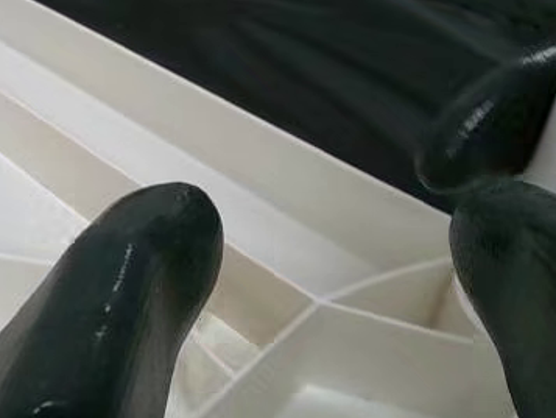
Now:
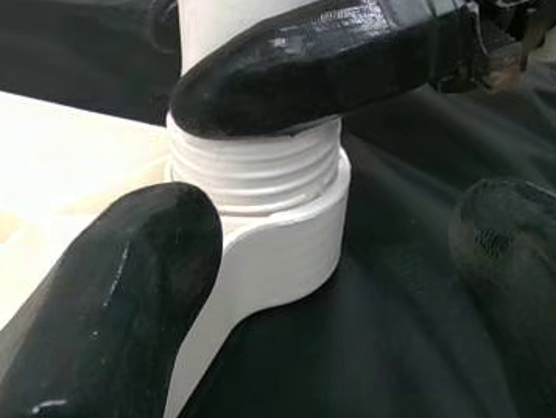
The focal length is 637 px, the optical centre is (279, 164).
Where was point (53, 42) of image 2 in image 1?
[244, 20]
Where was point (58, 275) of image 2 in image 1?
on the gripper
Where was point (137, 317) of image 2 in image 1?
on the gripper
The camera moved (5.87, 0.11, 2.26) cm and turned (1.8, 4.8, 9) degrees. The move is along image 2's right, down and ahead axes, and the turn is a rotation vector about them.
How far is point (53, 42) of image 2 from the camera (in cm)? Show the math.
Match in image 1: (244, 20)
Lens distortion: small
Without the rotation = (244, 20) rotated by (-1.8, -4.8, -9) degrees = (170, 51)
Disparity in x = 170 - 53 = 117 px
Pixels from centre = 170 - 279 = -109 px
Depth = (focal length · move right - pixels from centre · move ahead) / disparity = (637 · 5.87 - (-109) · 2.26) / 117 = (3739.19 - (-246.34)) / 117 = 3985.53 / 117 = 34.1 cm
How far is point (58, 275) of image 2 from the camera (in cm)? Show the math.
Match in image 1: it moves with the camera, so can't triangulate
Depth by eye ≈ 7.0 cm
